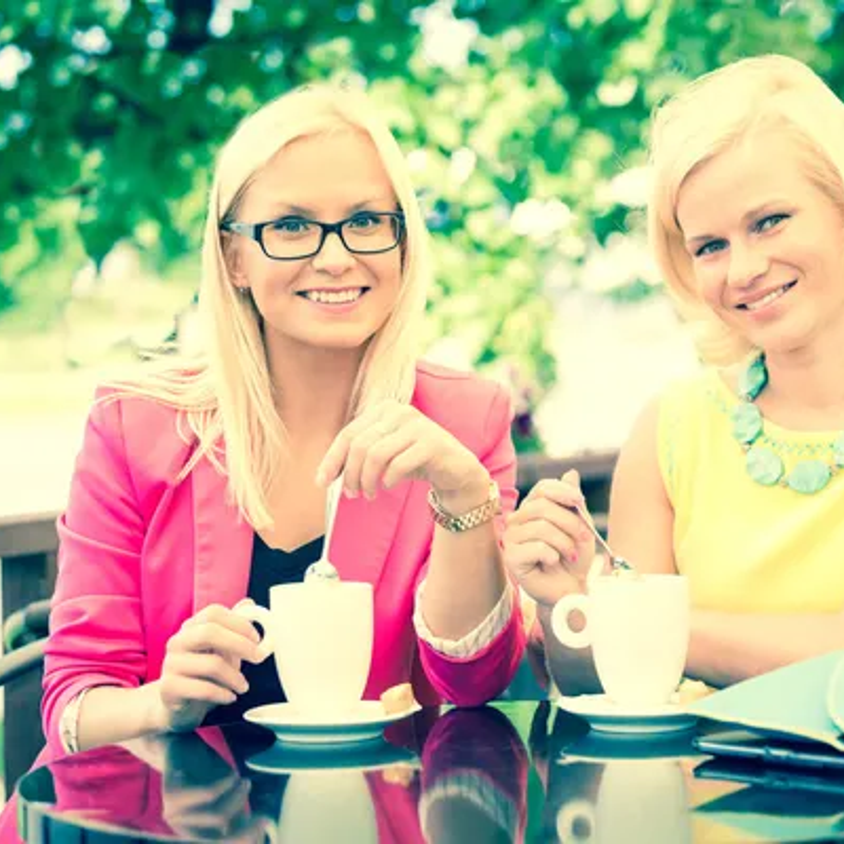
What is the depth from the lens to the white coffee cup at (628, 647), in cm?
140.7
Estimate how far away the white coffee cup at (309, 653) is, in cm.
139.7
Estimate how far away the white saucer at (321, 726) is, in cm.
140.2
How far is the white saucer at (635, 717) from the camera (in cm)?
140.6
